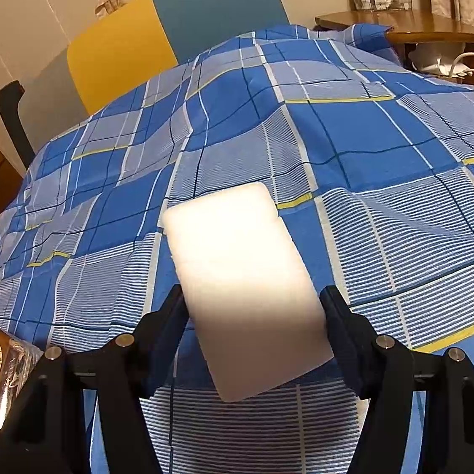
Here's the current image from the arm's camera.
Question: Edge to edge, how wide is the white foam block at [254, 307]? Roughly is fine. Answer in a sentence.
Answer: In reality, the white foam block at [254, 307] is 6 cm wide.

